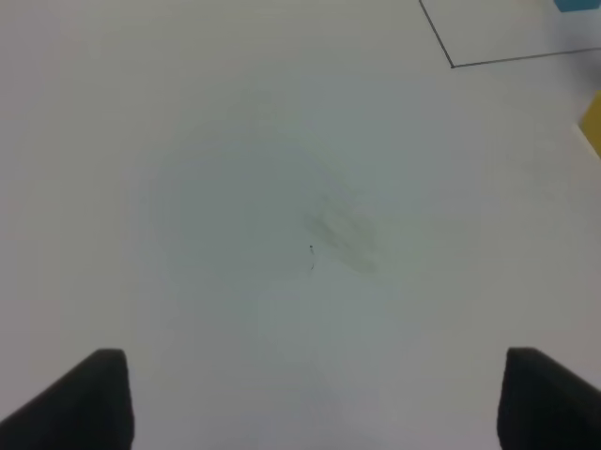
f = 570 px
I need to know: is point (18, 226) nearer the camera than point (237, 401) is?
nope
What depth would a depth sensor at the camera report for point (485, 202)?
0.409 m
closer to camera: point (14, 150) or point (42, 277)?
point (42, 277)
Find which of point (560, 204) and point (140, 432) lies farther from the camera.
point (560, 204)
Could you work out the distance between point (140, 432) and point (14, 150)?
0.253 m
